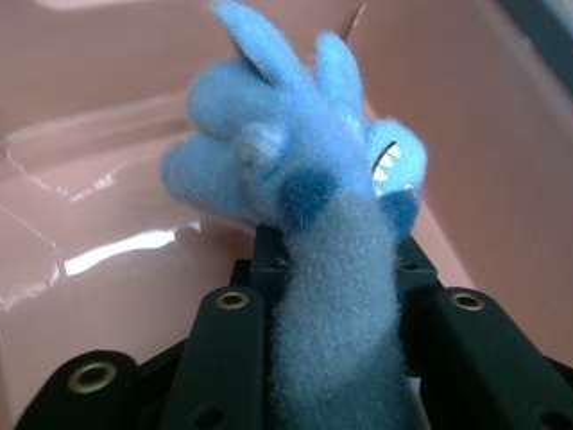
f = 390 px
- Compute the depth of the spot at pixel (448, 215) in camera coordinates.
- 17.9 centimeters
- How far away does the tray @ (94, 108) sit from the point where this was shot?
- 16.3 centimeters
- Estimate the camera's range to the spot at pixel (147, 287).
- 15.0 centimeters
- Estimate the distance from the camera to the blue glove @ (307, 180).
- 8.6 centimeters
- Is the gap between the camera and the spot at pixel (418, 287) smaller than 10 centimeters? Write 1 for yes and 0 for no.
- 1
